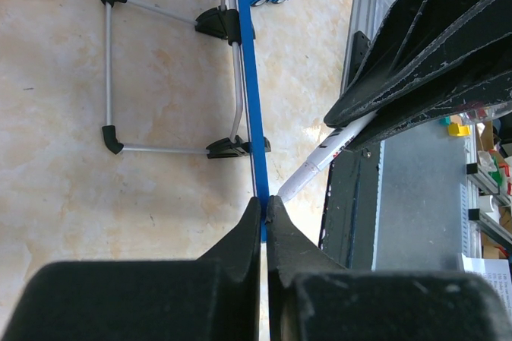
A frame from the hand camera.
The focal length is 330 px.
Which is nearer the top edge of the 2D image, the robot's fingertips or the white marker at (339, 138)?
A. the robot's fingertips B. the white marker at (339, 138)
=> B
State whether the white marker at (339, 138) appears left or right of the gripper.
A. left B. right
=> B
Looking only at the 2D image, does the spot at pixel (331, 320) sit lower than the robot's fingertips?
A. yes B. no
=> A
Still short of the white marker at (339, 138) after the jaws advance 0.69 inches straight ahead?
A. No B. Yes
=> B
